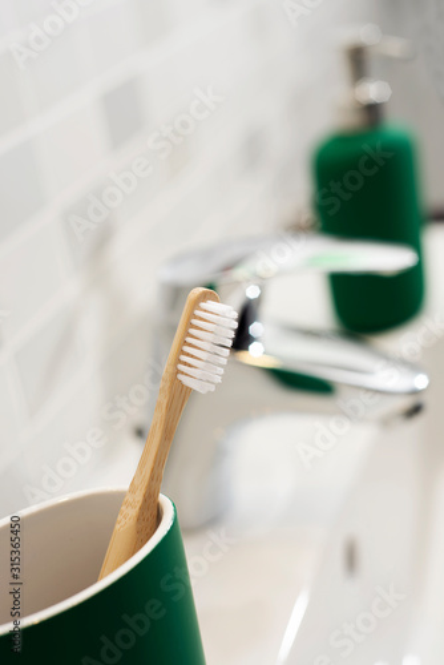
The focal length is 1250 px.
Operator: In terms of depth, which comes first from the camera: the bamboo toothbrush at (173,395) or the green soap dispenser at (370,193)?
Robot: the bamboo toothbrush
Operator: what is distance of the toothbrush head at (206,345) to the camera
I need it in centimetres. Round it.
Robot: 39 centimetres
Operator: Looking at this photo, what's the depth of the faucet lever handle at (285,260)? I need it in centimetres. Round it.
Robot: 50 centimetres
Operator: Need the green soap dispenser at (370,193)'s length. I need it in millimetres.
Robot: 165 millimetres
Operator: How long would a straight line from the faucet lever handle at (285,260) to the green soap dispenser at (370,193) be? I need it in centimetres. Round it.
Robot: 19 centimetres
